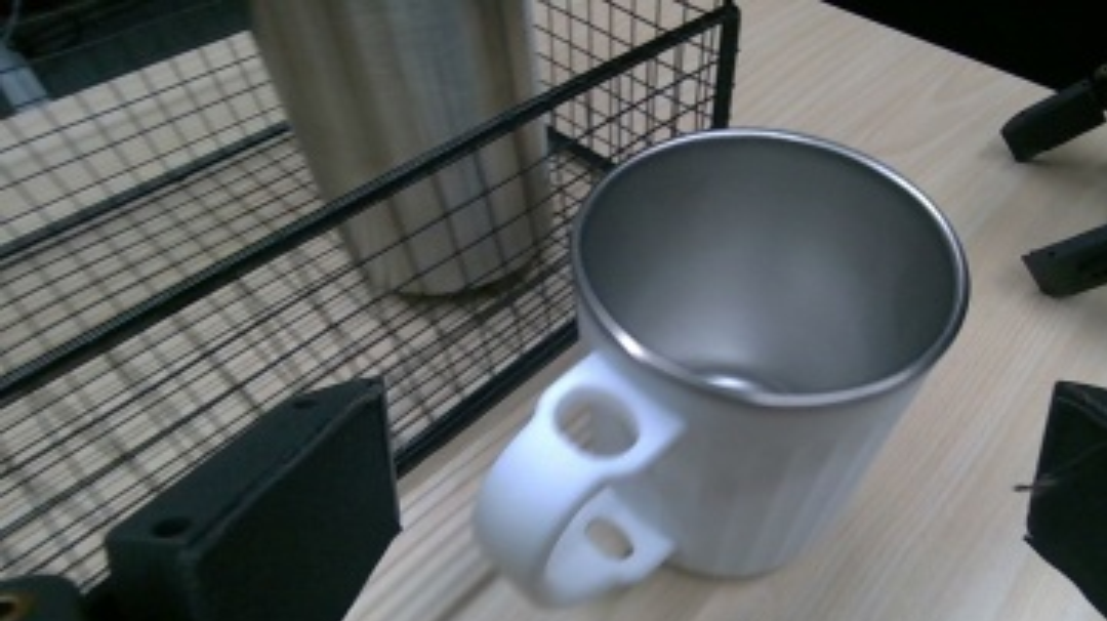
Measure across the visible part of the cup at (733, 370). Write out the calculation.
Actual size ≈ 11.9 cm
Edges: (666, 560), (816, 140)
Size in pixels = sqrt((816 - 666)^2 + (560 - 140)^2) = 446 px
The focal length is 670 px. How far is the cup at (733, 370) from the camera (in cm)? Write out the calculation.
Depth = focal length * actual size / size in pixels = 670 * 11.9 / 446 = 17.9 cm
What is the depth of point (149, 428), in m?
0.231
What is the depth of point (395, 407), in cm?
23.8
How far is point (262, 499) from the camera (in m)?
0.063
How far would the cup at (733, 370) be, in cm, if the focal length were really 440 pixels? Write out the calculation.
Depth = focal length * actual size / size in pixels = 440 * 11.9 / 446 = 11.7 cm
